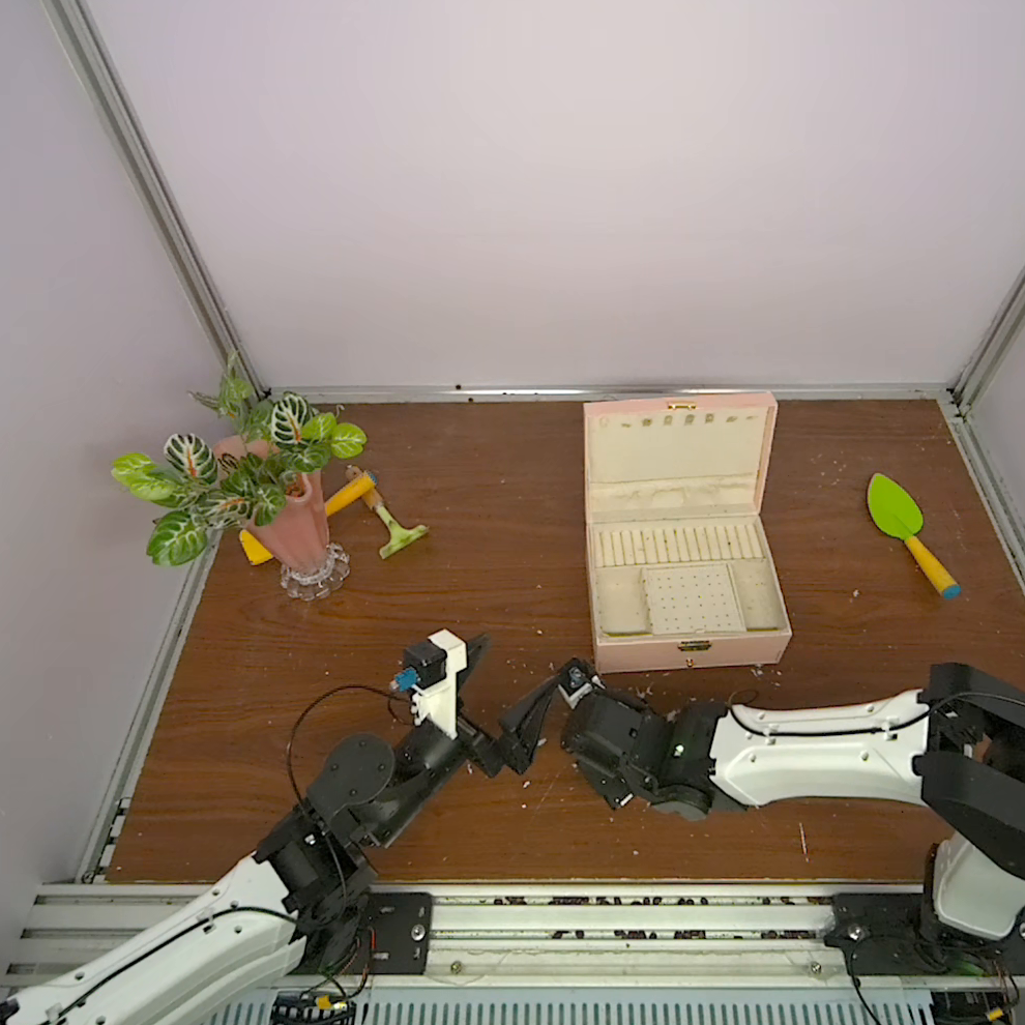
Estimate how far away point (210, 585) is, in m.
1.024
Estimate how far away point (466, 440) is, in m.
1.198
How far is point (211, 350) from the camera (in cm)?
115.6
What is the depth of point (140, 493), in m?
0.767
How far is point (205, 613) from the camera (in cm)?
100.3
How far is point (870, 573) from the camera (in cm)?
102.6
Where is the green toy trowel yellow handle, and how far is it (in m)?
(892, 508), 1.091 m
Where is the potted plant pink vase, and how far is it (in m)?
(263, 476), 0.874 m
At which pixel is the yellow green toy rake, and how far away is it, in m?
(400, 536), 1.053 m
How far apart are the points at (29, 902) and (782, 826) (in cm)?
79.7
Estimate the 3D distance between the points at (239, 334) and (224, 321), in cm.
5.5
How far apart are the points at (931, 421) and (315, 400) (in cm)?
101.9
